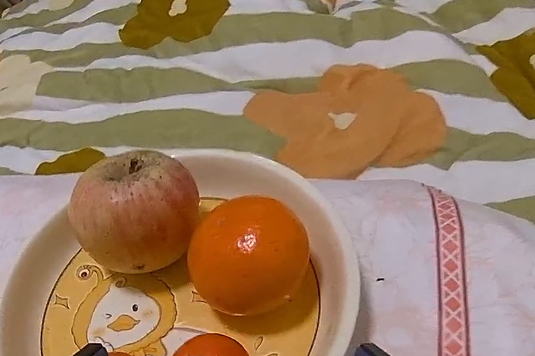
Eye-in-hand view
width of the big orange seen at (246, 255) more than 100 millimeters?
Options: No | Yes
No
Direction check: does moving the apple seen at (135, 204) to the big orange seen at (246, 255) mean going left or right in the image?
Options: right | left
right
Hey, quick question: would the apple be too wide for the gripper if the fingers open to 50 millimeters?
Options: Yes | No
Yes
